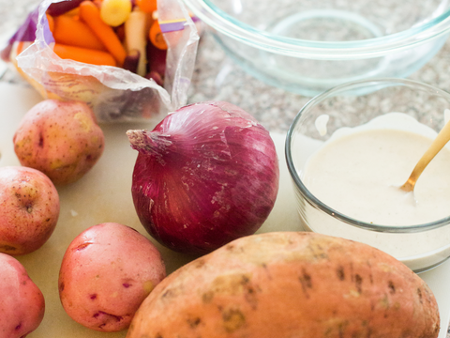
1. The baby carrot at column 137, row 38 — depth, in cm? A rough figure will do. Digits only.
57
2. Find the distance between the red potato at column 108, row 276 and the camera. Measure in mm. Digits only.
437
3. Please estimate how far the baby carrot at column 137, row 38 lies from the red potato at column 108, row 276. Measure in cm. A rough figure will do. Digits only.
22
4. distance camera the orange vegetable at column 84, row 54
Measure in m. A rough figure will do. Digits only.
0.56
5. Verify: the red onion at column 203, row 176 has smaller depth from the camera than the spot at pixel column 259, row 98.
yes
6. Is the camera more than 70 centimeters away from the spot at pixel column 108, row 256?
no
